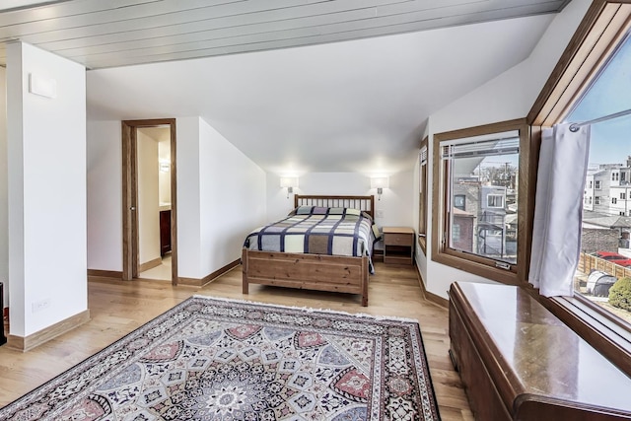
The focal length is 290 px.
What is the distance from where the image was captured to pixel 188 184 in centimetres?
361

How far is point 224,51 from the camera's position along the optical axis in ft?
7.91

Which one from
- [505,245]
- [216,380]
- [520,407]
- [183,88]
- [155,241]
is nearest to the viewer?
[520,407]

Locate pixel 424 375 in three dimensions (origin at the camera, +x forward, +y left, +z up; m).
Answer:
(1.88, -0.70, -1.06)

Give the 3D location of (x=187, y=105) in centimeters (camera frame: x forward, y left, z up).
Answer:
(331, 145, 120)

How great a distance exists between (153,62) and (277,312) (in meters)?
2.59

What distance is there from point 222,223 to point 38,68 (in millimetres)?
2385

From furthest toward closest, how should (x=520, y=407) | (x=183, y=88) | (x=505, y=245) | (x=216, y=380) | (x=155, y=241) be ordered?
1. (x=155, y=241)
2. (x=183, y=88)
3. (x=505, y=245)
4. (x=216, y=380)
5. (x=520, y=407)

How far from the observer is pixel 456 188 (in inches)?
116

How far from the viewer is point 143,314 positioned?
112 inches

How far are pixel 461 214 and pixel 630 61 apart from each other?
1.73 meters

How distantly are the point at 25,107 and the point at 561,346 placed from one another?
3.63 metres

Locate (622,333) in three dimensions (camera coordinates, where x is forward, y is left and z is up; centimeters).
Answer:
(128, -135, -54)

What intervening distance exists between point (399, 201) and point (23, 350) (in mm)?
4848

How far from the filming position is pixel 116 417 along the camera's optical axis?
153 centimetres

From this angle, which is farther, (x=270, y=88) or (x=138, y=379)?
(x=270, y=88)

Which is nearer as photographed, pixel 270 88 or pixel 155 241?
pixel 270 88

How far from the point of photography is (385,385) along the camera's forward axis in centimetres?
179

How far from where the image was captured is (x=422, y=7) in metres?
1.78

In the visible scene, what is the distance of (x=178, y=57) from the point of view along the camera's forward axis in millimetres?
2551

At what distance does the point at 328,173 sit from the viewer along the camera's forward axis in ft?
17.7

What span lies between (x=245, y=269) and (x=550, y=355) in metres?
2.85

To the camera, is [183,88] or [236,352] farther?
[183,88]
